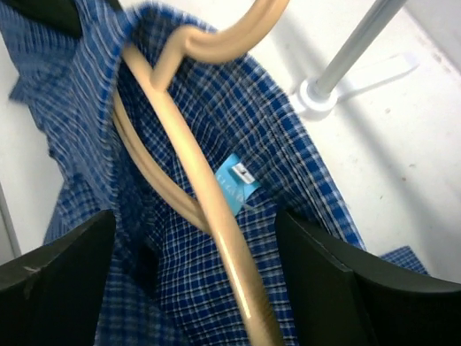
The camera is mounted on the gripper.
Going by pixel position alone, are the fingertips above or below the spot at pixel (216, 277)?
Above.
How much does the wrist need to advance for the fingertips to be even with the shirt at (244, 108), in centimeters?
2.6 centimeters.
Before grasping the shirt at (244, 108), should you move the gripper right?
Yes.
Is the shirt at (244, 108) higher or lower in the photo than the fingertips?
Higher.
